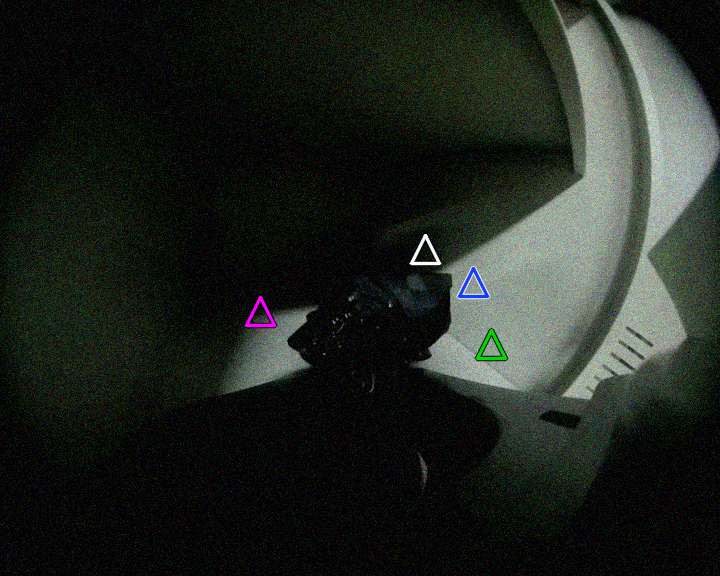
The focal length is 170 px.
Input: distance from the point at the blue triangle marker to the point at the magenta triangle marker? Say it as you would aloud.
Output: twenty-six centimetres
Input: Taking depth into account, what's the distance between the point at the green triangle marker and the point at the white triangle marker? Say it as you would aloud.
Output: fourteen centimetres
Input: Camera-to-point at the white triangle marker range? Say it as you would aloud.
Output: twenty-one centimetres
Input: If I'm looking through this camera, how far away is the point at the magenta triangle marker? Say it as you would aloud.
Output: twenty centimetres
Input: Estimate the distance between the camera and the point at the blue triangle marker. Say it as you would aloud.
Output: sixteen centimetres
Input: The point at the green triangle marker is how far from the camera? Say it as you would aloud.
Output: fifteen centimetres
